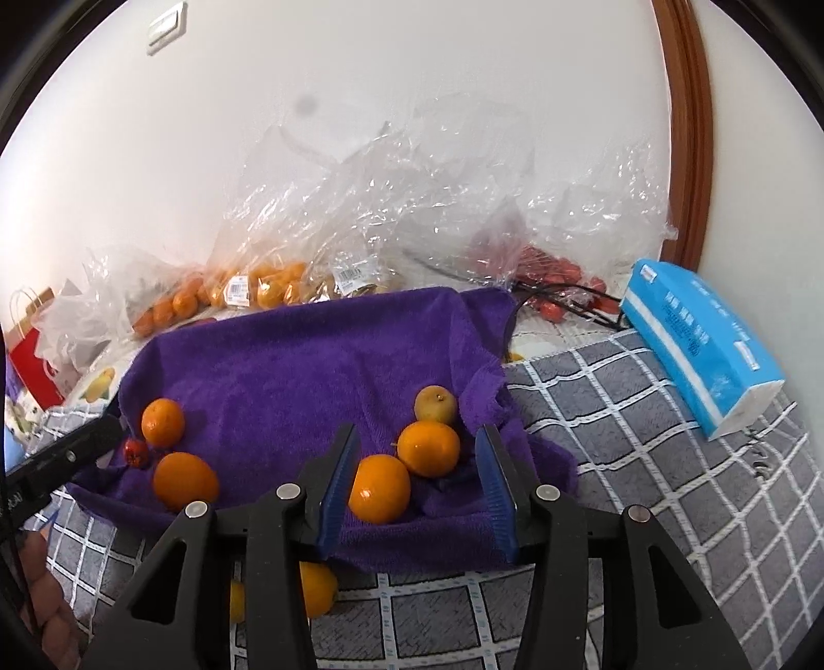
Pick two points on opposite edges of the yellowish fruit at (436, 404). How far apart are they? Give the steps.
Real span: about 2.5 cm
Edge pixels: (414, 401), (457, 407)
Span in pixels = sqrt((457 - 414)^2 + (407 - 401)^2) = 43 px
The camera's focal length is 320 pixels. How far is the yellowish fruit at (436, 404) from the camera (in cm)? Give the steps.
Depth = focal length * real span / span in pixels = 320 * 2.5 / 43 = 18.6 cm
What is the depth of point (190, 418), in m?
0.210
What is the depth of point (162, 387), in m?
0.240
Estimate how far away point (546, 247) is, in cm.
32.8
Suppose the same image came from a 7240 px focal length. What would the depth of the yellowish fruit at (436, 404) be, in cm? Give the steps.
Depth = focal length * real span / span in pixels = 7240 * 2.5 / 43 = 420.9 cm
